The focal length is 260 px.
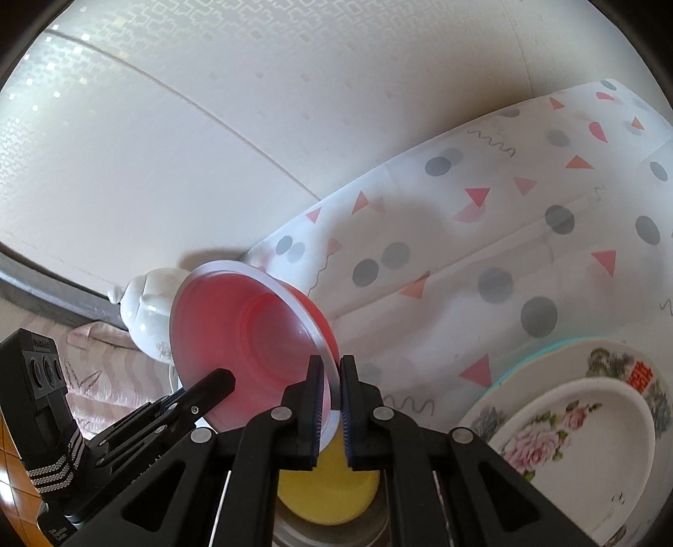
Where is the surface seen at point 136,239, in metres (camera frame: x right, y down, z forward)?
(-0.314, -0.084, 0.327)

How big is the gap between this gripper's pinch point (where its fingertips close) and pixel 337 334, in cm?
11.8

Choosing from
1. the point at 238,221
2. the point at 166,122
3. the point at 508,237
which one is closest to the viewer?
the point at 508,237

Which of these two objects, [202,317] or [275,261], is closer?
[202,317]

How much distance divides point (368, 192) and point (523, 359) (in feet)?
0.793

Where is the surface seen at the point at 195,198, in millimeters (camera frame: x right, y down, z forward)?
(-185, -126, 304)

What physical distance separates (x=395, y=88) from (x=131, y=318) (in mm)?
436

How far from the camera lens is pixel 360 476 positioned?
0.576 feet

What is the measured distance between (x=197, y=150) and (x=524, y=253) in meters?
0.353

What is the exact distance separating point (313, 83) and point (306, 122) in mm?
50

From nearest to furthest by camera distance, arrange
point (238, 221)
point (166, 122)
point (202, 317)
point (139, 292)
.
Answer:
point (202, 317) → point (166, 122) → point (139, 292) → point (238, 221)

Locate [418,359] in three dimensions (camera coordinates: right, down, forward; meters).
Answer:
(0.069, 0.054, 0.191)

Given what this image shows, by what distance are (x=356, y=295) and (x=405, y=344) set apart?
0.071 meters

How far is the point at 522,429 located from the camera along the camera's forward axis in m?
0.110

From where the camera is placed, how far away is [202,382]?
13.3cm

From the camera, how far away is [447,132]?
25.2 centimetres

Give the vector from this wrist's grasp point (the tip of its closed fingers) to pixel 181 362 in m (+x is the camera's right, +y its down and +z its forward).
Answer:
(-0.091, 0.006, 0.005)

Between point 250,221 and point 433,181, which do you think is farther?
point 250,221

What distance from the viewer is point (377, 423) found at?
0.228 ft

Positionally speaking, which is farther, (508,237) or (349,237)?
(349,237)

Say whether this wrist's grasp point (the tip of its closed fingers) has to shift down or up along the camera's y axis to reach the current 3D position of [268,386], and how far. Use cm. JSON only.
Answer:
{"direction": "down", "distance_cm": 2.6}

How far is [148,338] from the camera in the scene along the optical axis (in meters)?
0.282

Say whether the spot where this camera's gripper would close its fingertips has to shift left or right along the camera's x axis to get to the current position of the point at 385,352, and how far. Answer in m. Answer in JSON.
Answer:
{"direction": "right", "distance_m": 0.045}

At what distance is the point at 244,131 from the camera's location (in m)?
0.244

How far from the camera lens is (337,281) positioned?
273mm

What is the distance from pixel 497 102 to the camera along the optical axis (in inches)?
8.54

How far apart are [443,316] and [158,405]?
224mm
